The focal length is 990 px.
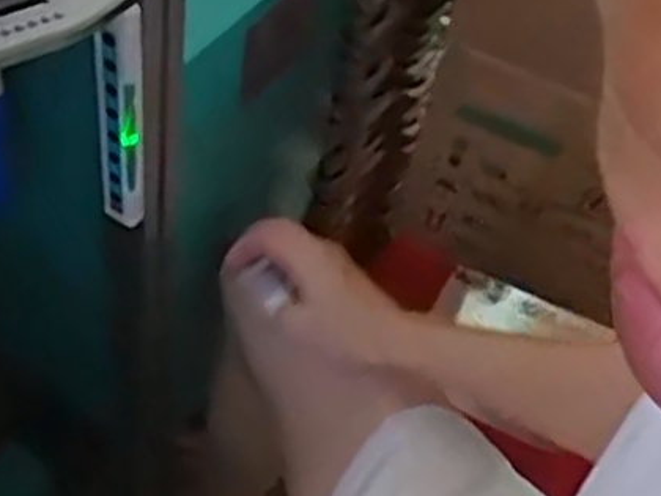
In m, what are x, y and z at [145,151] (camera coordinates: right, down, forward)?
(-0.124, -0.065, 0.653)

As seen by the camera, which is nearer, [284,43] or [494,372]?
[494,372]

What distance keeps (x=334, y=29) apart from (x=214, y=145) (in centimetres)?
16.9

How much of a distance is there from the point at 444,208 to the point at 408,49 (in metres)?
0.308

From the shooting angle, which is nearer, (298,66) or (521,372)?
(521,372)

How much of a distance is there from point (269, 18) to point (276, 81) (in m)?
0.076

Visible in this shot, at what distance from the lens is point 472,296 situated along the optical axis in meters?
1.512

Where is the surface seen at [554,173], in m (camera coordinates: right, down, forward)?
(0.160, -0.055, 0.762)

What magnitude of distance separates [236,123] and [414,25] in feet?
1.224

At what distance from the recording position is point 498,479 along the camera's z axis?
625 millimetres

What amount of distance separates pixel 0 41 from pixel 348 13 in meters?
0.396

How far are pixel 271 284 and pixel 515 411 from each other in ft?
0.576

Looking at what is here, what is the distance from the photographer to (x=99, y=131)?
642mm

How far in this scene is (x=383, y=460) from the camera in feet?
2.064

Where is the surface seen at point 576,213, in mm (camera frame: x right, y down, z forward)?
(177, -27, 775)

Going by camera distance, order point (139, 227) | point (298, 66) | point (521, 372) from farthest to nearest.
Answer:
1. point (298, 66)
2. point (139, 227)
3. point (521, 372)

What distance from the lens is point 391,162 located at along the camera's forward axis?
1223 millimetres

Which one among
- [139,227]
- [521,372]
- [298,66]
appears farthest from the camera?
[298,66]

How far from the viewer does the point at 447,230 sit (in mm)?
851

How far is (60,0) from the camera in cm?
53.9

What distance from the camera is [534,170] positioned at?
0.765 meters

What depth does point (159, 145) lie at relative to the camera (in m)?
0.667
